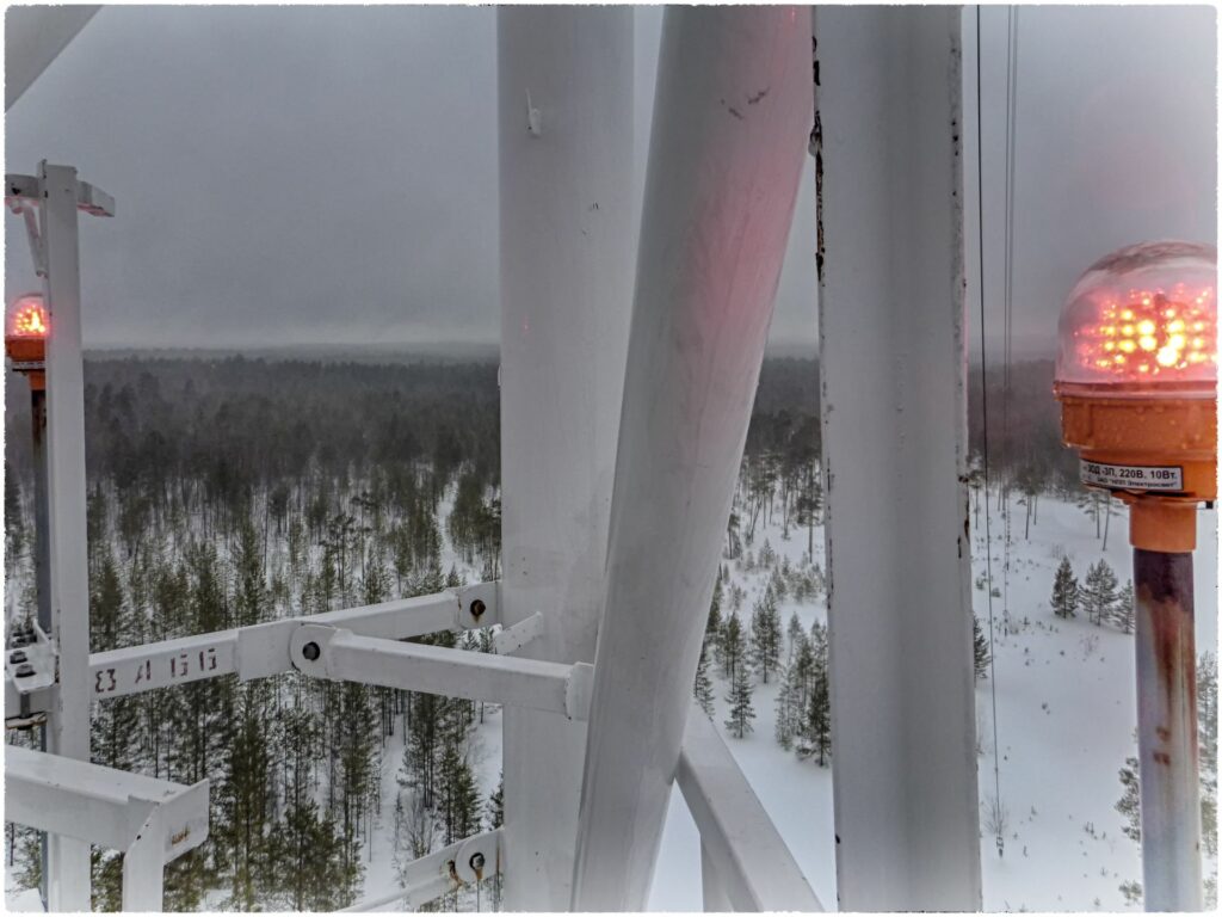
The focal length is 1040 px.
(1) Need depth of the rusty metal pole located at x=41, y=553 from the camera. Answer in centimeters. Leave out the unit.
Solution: 172.5
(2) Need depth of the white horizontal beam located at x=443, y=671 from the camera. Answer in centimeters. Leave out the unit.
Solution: 138.1
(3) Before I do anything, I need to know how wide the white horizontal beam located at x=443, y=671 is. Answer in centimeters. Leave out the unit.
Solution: 5.9
